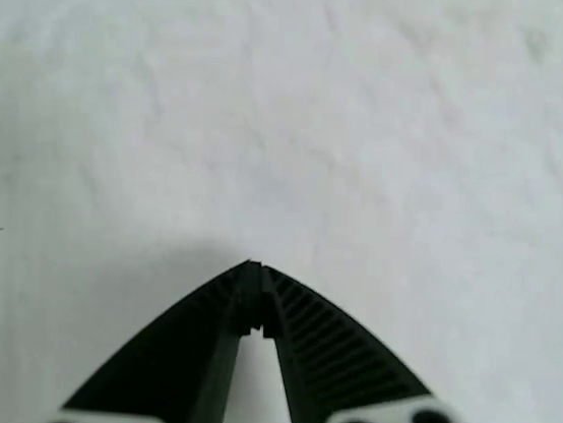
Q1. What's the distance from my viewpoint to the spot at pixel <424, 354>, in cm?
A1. 13.4cm

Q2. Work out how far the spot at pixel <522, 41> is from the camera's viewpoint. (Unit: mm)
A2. 142mm

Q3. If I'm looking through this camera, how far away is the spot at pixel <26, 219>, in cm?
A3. 15.3cm

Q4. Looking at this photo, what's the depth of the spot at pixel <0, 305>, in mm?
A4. 150mm

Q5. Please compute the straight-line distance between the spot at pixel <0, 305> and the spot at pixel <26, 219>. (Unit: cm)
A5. 2.9cm

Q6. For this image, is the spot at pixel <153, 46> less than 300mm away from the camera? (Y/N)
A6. Y

